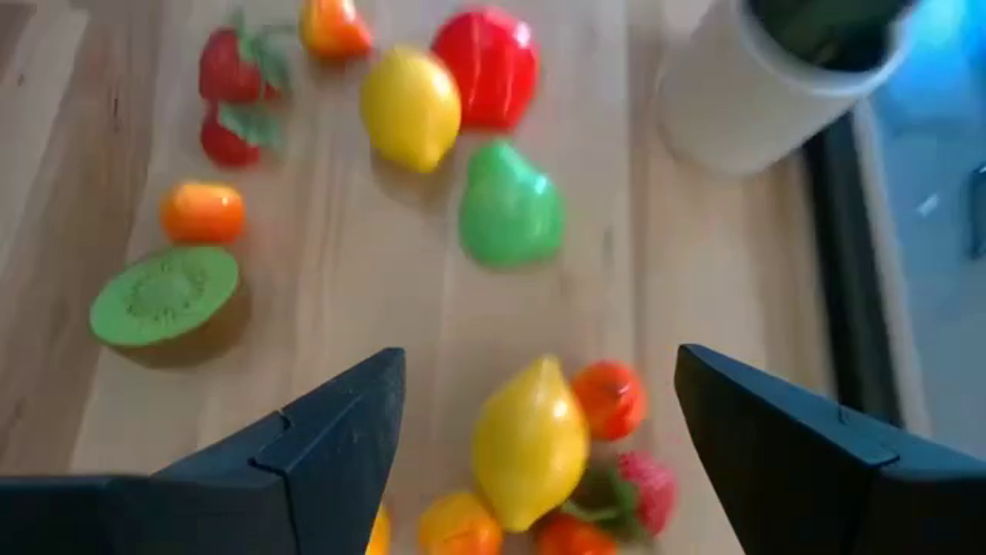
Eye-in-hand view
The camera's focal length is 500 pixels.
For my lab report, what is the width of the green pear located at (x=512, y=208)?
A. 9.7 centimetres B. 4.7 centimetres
B
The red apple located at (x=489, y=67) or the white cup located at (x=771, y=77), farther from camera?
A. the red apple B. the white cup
A
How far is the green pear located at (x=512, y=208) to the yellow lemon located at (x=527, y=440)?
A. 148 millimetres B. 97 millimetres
B
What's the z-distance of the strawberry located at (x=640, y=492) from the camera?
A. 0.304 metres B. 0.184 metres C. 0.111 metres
B
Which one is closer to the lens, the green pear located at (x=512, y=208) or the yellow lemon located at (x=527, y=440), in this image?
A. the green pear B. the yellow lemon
B
